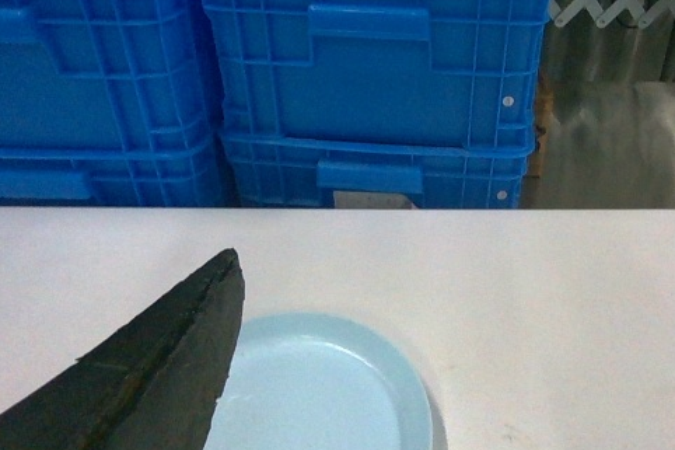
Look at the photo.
vertical gripper-frame offset to the tray located at 318,398?
Down: 0.246 meters

How much does the wrist need to advance for the fingertips to be even with the tray located at 318,398?
Approximately 0.149 meters

The tray located at 318,398 right of the gripper?
No

